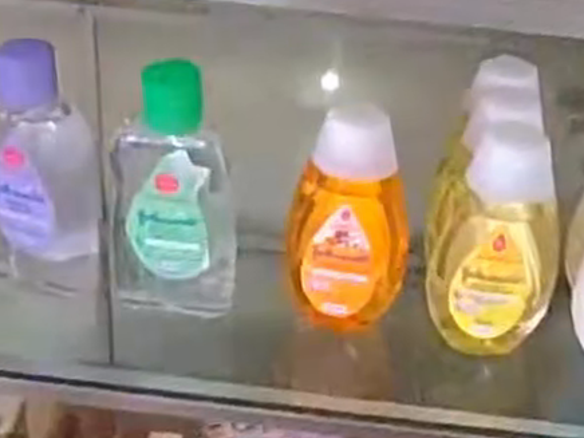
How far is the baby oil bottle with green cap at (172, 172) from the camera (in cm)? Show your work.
Edges: (169, 58), (177, 313)
True size ≈ 11.8 cm
Size in the image = sqrt((177 - 169)^2 + (313 - 58)^2) = 255 px
Focal length ≈ 980 px
Distance from the camera = focal length * true size / size in the image = 980 * 11.8 / 255 = 45.3 cm
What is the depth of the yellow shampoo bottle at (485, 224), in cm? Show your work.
Edges: (528, 124), (471, 355)
True size ≈ 11.0 cm
Size in the image = sqrt((528 - 471)^2 + (355 - 124)^2) = 238 px
Distance from the camera = focal length * true size / size in the image = 980 * 11.0 / 238 = 45.3 cm
